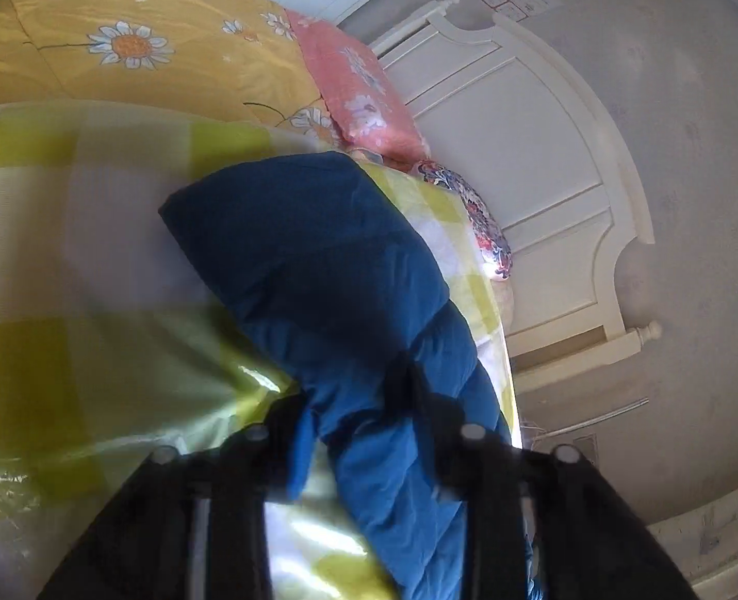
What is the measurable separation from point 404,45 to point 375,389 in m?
1.515

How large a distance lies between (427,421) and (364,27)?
1834 millimetres

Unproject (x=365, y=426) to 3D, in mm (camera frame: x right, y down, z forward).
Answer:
(-1, 47, 112)

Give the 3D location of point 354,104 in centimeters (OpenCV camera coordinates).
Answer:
(-3.2, -43.8, 61.9)

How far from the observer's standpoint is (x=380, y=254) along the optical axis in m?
0.140

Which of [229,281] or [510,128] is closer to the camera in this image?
[229,281]

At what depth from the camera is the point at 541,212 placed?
2.864ft

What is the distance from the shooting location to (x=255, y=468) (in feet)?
0.213

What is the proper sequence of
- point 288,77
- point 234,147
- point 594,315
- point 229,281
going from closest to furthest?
point 229,281, point 234,147, point 288,77, point 594,315

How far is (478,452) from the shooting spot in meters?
0.070

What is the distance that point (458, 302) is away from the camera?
0.239 meters

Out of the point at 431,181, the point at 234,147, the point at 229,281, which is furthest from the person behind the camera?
the point at 431,181

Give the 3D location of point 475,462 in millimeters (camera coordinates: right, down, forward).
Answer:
(27, 41, 69)

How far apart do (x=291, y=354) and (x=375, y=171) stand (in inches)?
7.07

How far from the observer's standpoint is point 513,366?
96.6cm

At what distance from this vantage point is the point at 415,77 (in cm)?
106.8

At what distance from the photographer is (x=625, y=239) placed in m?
0.721

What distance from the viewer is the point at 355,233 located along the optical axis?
0.447 feet

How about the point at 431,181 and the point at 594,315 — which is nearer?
the point at 431,181

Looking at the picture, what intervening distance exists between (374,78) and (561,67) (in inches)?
26.04

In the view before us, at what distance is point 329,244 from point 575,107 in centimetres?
109.9

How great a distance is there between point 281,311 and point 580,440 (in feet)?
3.863
